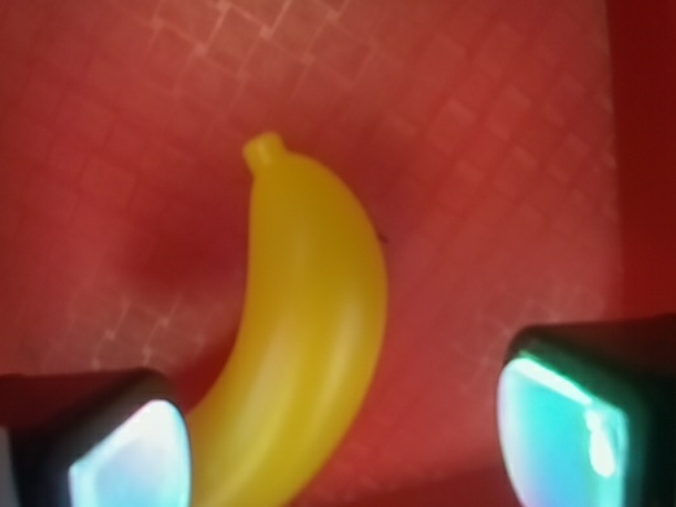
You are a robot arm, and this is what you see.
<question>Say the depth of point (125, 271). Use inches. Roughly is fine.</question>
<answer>~3 inches</answer>
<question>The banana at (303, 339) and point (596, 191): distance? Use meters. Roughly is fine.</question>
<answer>~0.07 meters</answer>
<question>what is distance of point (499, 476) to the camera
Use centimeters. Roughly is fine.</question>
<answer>~10 centimeters</answer>
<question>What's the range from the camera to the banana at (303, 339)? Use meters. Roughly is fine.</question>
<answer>~0.07 meters</answer>
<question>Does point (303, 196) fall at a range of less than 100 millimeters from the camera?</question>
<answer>yes</answer>
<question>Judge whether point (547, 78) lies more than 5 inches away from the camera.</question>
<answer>no</answer>
